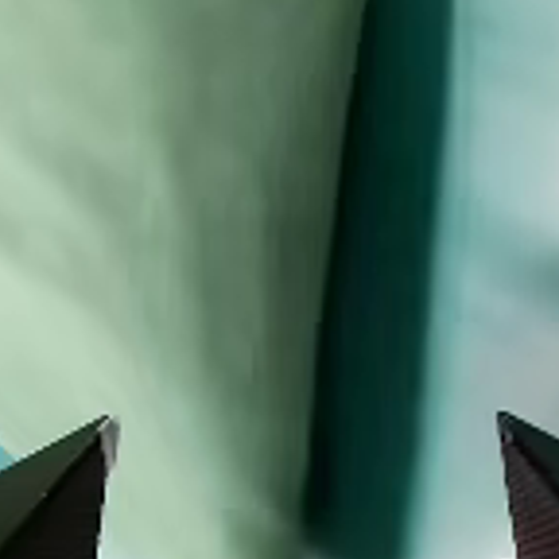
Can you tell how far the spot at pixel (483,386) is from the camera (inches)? Looks like 6.2 inches.
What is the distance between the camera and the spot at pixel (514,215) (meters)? It's roughly 0.144 meters from the lens.
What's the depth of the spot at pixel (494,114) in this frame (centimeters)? The depth is 14.2 centimeters.
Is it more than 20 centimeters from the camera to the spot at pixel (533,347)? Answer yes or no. no
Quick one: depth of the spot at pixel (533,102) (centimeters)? Around 13.7 centimeters.
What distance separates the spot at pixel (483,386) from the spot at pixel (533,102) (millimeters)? Approximately 51 millimeters.
